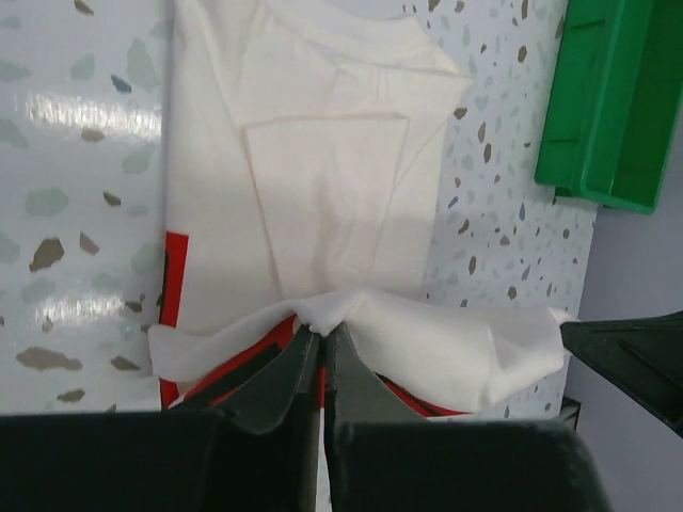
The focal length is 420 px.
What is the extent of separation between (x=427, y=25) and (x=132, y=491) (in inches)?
15.45

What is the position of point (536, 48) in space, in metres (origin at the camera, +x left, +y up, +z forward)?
(-0.204, 0.229, 0.447)

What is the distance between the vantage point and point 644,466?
0.637 meters

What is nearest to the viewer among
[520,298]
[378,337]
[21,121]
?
[378,337]

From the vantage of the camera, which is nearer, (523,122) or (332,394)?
(332,394)

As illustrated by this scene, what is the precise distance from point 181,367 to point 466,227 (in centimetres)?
30.9

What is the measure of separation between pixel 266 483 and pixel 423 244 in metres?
0.350

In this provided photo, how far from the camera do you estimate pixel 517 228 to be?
1.616 ft

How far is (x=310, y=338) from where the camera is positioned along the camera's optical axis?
0.398ft

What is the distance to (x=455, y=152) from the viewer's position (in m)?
0.400

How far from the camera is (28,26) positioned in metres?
0.198

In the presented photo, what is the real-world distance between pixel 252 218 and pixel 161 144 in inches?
2.83

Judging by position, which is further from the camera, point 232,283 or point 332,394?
point 232,283

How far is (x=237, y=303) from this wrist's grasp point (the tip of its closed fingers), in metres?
0.152

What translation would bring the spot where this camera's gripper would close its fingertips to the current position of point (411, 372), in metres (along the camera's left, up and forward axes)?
(-0.035, -0.024, 0.031)

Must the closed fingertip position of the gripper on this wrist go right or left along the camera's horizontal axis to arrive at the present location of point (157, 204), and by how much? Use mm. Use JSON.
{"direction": "left", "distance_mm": 106}

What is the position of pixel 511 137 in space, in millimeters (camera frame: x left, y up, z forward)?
(-178, 133, 451)

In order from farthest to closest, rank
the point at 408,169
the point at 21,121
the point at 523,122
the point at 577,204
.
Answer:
the point at 577,204
the point at 523,122
the point at 408,169
the point at 21,121

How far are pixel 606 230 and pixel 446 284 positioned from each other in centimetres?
38.0

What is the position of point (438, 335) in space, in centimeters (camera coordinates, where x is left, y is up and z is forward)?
(-4.0, -3.4, 18.4)

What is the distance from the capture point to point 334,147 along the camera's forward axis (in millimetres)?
313

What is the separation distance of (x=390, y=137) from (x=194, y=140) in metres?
0.160

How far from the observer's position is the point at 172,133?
24.4 centimetres

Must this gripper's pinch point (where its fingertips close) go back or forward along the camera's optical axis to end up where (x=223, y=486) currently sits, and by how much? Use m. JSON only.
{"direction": "back", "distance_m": 0.111}

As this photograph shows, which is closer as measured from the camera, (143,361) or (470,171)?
(143,361)

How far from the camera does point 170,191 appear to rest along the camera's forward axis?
24.9cm

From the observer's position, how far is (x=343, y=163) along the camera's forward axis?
32.0 centimetres
